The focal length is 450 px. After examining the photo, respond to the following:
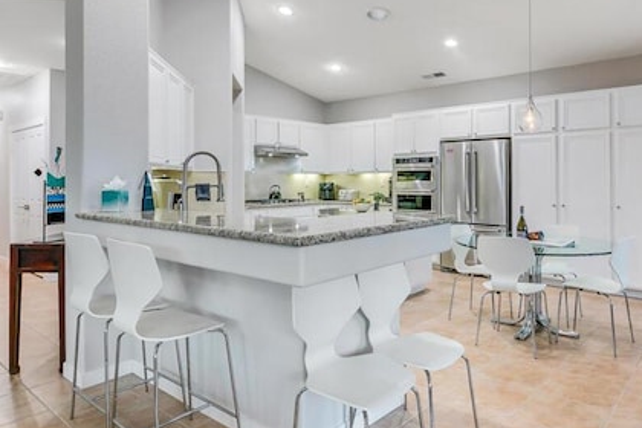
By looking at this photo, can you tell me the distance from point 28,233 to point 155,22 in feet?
12.5

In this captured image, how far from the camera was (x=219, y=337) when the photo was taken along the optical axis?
2412 millimetres

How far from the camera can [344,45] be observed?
5573 mm

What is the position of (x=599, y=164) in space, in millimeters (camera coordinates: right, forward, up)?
(3082, 4776, 552)

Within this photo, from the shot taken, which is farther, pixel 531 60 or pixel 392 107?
pixel 392 107

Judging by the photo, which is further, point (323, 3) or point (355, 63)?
point (355, 63)

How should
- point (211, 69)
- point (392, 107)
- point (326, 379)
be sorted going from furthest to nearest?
1. point (392, 107)
2. point (211, 69)
3. point (326, 379)

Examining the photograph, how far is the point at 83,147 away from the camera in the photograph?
9.25ft

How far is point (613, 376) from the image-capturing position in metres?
2.92

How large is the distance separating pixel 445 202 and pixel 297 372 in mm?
4417

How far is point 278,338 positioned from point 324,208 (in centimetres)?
466

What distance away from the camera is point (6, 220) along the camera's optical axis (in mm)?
6844

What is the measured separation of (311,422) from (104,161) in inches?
80.0

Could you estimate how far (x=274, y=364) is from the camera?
82.9 inches

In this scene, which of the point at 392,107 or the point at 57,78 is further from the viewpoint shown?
the point at 392,107

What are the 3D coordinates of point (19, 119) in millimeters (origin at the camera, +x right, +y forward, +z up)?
(-4156, 6330, 1316)

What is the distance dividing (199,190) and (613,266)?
3.83 metres

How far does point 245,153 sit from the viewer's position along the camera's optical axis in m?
6.33

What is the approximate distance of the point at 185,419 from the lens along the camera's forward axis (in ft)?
8.10

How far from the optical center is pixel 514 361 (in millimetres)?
3197

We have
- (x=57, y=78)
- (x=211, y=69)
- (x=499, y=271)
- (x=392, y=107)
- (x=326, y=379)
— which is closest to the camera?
(x=326, y=379)

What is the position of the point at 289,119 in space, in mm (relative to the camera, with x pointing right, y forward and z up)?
(-496, 7199, 1534)

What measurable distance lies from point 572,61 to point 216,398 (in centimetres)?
526
